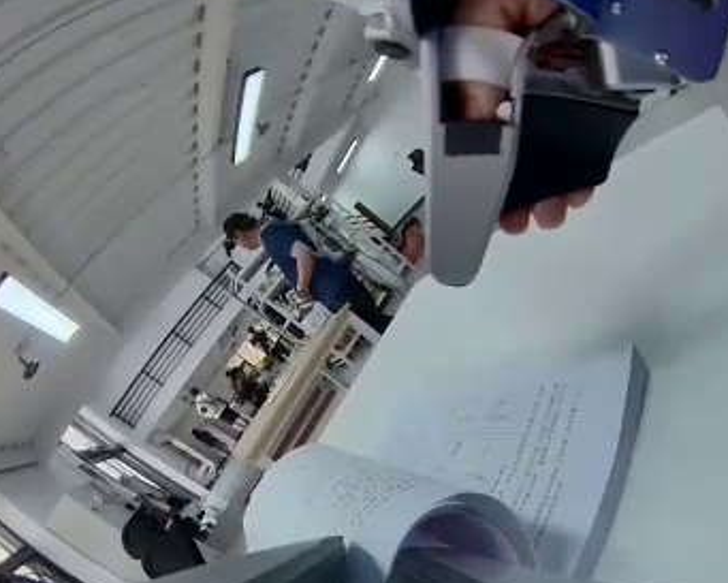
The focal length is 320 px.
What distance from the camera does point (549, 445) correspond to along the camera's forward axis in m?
0.140

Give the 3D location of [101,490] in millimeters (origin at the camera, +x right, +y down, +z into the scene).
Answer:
(-2812, 1881, 2363)

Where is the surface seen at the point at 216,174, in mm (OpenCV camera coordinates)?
(-1755, -1497, 3839)

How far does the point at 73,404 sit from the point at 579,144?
4.859 meters

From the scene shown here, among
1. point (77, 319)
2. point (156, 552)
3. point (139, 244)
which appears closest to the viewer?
point (156, 552)

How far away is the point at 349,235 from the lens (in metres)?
5.168

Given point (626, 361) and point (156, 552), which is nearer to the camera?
point (626, 361)

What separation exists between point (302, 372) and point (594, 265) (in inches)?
57.80

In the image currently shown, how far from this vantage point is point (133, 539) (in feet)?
2.911

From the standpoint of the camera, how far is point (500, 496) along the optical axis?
0.458 ft

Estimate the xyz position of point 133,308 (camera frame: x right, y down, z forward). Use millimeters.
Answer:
(-3004, 72, 3760)

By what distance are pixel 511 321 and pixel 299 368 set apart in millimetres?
1490

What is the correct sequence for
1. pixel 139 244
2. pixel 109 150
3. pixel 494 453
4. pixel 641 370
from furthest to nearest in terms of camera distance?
pixel 139 244 > pixel 109 150 > pixel 494 453 > pixel 641 370

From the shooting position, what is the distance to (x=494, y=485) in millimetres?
149

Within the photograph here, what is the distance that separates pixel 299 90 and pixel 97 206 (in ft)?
10.254

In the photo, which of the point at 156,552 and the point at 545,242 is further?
the point at 156,552

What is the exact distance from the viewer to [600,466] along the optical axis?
0.110 metres

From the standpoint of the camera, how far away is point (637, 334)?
16.4 centimetres

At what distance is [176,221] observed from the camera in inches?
150.01

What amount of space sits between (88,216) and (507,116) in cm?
325.7

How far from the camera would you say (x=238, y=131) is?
3123mm

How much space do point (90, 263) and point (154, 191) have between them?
3.147ft

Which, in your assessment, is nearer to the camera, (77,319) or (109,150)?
(109,150)
